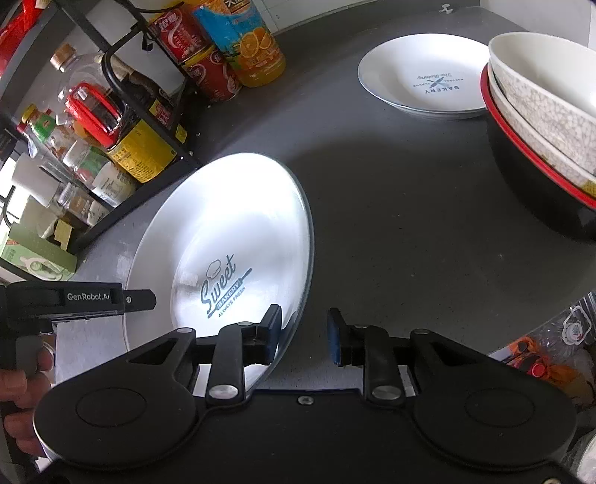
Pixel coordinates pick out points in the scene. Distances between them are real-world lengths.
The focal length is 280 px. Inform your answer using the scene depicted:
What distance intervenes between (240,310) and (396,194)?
150 mm

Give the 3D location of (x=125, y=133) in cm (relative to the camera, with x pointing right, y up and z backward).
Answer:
(-21.7, 13.6, -25.9)

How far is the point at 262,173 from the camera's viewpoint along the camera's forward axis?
18.4cm

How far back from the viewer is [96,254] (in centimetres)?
36.9

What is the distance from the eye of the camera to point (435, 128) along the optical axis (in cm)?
22.9

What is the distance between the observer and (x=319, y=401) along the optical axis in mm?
55

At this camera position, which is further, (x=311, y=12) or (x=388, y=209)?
(x=311, y=12)

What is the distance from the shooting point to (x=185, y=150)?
1.000 ft

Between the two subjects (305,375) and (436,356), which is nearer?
(436,356)

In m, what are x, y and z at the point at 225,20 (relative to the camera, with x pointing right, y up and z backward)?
(-0.107, 0.298, -0.262)

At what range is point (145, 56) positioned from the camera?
325 millimetres

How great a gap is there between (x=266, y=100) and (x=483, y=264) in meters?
0.337

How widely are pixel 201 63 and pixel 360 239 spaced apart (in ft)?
1.145

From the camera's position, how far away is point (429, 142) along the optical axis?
225mm

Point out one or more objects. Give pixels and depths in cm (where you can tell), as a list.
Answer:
- smaller white bakery plate (425, 80): 25.1 cm
- orange juice bottle (246, 41): 29.7 cm
- black red-rimmed bowl (536, 179)

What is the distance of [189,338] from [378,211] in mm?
175

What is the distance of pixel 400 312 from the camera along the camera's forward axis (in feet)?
0.587

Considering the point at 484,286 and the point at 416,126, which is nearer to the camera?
the point at 484,286
